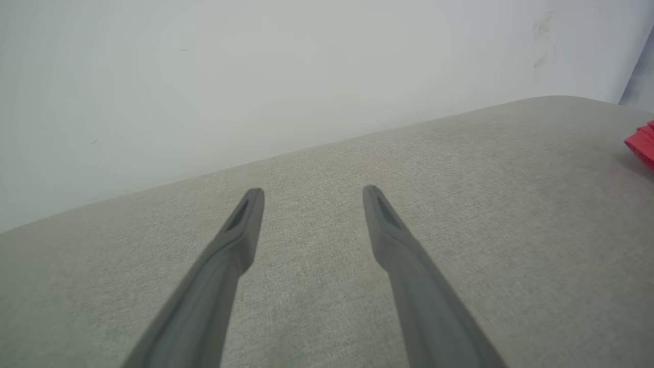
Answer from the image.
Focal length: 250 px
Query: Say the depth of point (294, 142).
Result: ~0.557 meters
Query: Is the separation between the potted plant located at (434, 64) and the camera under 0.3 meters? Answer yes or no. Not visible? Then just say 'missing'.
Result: missing
